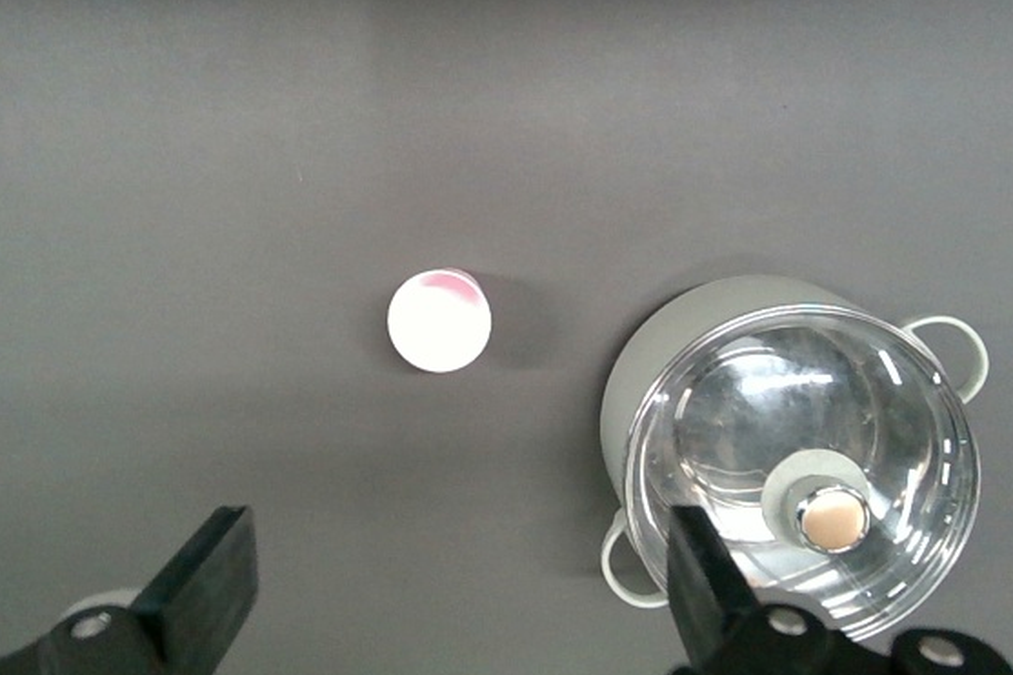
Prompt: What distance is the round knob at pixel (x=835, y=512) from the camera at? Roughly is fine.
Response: Its depth is about 43 centimetres.

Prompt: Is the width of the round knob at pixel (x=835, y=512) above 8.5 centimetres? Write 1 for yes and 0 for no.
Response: 0

